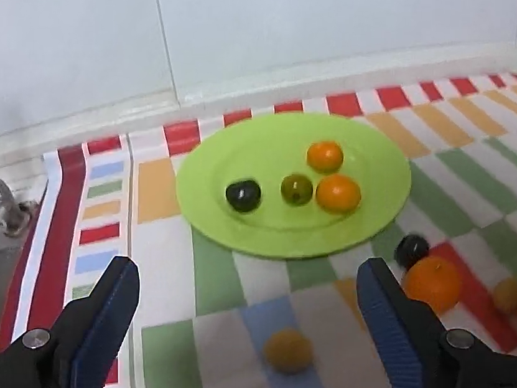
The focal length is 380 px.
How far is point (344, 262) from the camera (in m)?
0.277
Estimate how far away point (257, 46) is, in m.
0.443
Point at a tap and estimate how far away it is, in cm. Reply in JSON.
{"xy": [11, 218], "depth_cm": 36.6}
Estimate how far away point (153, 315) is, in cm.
25.5
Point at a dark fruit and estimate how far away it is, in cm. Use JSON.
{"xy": [243, 195], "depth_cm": 32.0}
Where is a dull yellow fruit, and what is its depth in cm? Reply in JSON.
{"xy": [288, 350], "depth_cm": 20.2}
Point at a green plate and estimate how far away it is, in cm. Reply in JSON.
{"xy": [267, 147], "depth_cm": 40.8}
